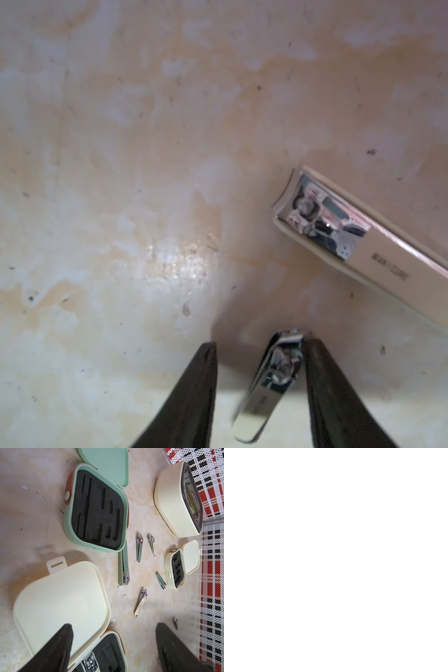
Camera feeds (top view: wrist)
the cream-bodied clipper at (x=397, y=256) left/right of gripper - Right.
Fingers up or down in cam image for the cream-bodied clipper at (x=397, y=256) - Up.
